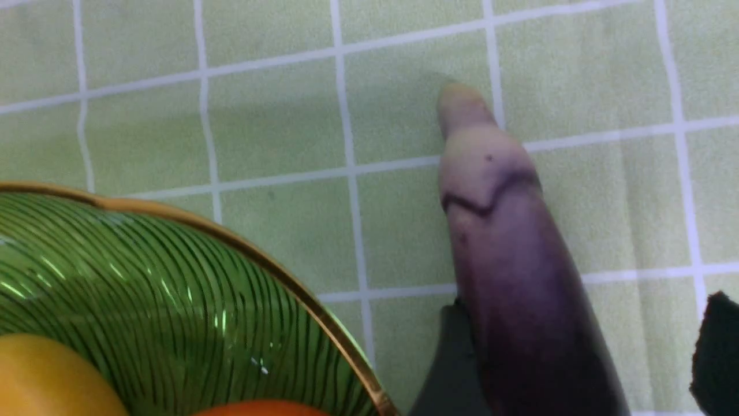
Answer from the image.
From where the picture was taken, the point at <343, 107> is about 0.178 meters away.
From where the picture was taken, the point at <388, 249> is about 0.173 meters away.
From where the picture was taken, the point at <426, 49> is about 0.173 meters away.
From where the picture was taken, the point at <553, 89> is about 0.164 meters away.
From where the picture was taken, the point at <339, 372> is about 0.161 meters away.
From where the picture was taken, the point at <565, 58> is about 0.164 meters away.
